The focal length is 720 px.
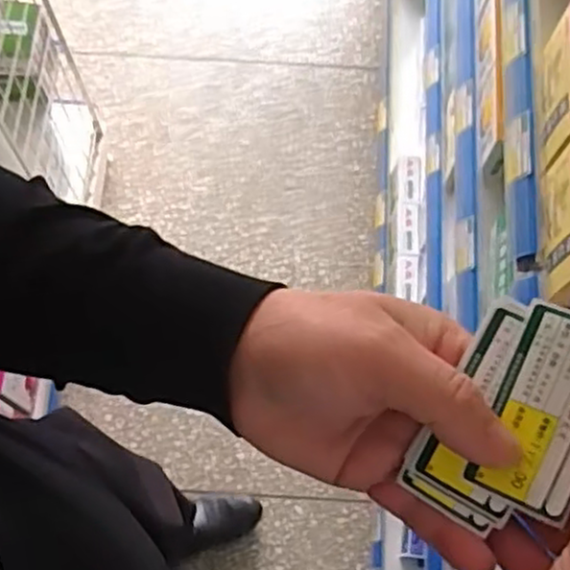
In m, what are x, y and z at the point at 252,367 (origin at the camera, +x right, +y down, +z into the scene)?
(-0.012, 0.032, 0.270)

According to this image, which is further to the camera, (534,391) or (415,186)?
(415,186)

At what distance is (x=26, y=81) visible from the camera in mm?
1117

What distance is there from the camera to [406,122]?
148.6 centimetres

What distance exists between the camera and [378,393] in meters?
0.25

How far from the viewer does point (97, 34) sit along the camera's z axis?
1690 millimetres

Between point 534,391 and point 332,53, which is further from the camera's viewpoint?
point 332,53

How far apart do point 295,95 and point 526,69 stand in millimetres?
907

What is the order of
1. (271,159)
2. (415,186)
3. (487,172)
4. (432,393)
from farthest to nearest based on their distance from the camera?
(271,159) > (415,186) > (487,172) > (432,393)

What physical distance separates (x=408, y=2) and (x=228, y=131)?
457 millimetres

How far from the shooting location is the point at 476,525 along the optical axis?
25.9 centimetres

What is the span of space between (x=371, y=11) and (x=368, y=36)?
0.07 m

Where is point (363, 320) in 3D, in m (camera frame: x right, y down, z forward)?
(0.028, 0.014, 0.260)

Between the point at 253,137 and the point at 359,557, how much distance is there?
2.979 ft

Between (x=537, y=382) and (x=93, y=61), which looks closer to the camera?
(x=537, y=382)

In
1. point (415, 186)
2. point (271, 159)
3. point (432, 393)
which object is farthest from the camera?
point (271, 159)

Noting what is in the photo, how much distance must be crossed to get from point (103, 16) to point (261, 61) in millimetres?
369

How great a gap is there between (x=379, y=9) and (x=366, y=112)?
296mm

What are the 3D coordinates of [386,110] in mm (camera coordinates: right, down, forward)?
(204, -341, 1527)

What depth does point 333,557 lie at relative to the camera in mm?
1278

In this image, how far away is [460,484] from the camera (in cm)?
26.4

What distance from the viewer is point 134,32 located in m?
1.70

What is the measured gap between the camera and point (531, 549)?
0.25 meters
